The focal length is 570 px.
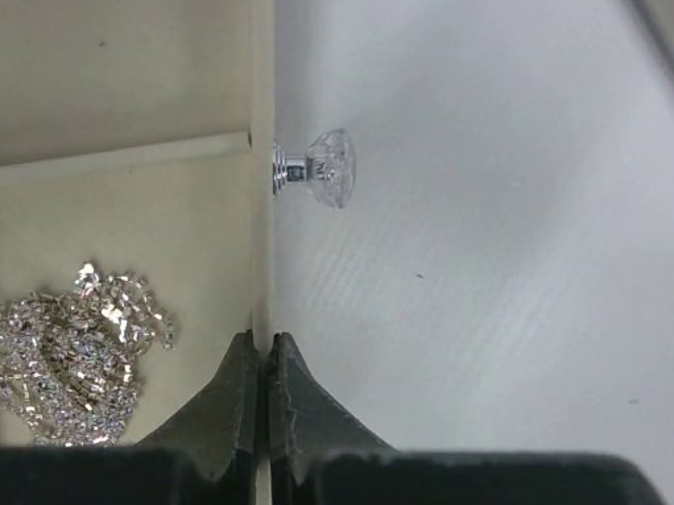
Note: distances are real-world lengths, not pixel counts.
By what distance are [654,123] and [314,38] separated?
107 millimetres

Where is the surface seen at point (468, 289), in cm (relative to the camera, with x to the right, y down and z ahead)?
(4.1, 1.2, 18.8)

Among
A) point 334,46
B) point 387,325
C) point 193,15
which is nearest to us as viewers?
point 193,15

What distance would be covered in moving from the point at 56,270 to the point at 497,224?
0.432 feet

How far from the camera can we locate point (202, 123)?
0.139 m

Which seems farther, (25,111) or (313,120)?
(313,120)

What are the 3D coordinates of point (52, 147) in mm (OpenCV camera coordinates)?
(-72, -27, 139)

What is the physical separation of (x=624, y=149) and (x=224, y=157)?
0.410 feet

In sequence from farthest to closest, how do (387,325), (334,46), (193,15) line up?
1. (387,325)
2. (334,46)
3. (193,15)

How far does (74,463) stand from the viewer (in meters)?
0.032

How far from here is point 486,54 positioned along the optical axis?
0.173 metres

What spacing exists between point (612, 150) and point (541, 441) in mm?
100

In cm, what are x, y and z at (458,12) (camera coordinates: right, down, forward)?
(3.4, -6.8, 16.9)

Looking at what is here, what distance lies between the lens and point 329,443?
7.8cm

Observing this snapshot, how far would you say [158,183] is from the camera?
0.464ft

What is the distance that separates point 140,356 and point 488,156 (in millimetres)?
118

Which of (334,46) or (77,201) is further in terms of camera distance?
(334,46)

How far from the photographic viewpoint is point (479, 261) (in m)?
0.186

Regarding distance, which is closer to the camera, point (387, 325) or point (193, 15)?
point (193, 15)

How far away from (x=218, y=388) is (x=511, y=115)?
0.409 ft

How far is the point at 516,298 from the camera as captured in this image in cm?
19.2

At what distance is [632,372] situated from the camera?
0.674 feet

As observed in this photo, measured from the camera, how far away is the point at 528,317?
19.4cm
